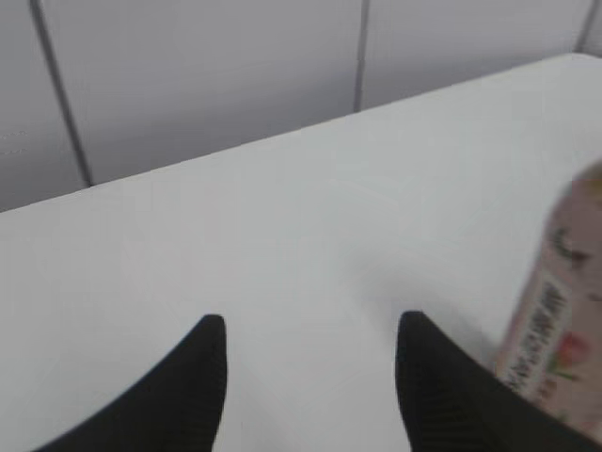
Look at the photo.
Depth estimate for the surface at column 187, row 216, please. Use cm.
45.2 centimeters
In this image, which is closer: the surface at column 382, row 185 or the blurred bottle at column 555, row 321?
The blurred bottle at column 555, row 321
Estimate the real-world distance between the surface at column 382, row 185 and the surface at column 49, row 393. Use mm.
341 millimeters
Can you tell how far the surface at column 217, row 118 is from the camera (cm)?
64.4 centimeters
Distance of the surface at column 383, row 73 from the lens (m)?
0.734 meters
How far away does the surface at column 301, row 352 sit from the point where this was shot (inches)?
12.6 inches
